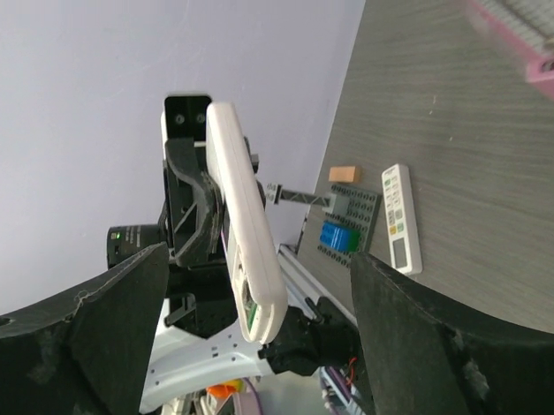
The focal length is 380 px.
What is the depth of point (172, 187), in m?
0.28
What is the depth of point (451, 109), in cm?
47.0
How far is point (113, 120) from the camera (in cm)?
67.3
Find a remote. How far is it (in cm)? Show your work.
Pixel: (397, 185)
Endpoints: (387, 221), (415, 218)
Apparent span = √((415 − 387)² + (221 − 218)²) = 28 px
Physical span ≈ 3.6 cm
Distance = focal length × physical span / apparent span = 380 × 3.6 / 28 = 48.9 cm
